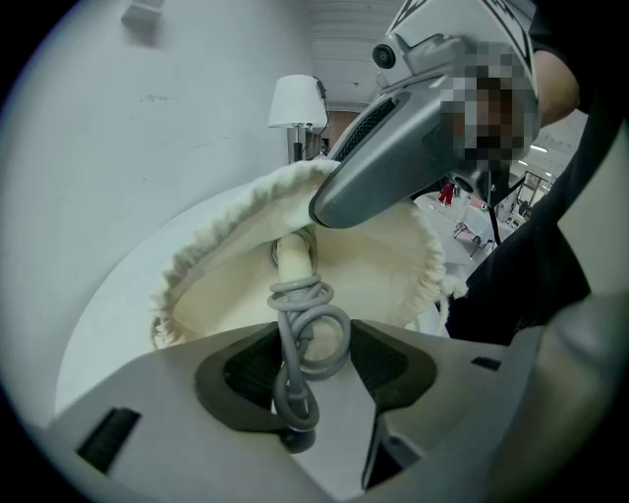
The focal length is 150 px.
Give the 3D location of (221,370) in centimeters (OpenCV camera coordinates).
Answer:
(-3.1, 4.0, 3.7)

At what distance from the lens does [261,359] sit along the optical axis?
63 millimetres

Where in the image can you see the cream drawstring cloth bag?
(227,286)

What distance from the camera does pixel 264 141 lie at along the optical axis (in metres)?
0.650

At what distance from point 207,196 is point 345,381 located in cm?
56.1

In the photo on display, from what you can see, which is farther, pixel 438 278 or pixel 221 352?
pixel 438 278

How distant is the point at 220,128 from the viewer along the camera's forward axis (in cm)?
37.0

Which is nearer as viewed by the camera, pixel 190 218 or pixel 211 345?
pixel 211 345

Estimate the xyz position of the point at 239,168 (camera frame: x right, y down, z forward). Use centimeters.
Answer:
(-31.1, -34.3, 52.6)

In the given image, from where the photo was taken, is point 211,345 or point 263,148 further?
point 263,148

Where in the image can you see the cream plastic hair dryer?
[293,258]

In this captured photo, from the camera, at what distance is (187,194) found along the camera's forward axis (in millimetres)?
328

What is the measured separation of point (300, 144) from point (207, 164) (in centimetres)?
33.5

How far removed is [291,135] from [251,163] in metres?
0.541

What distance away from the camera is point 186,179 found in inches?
12.32

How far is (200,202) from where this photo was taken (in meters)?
0.359

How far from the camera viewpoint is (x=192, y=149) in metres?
0.300

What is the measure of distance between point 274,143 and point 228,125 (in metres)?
0.402

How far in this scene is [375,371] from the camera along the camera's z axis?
2.40 inches
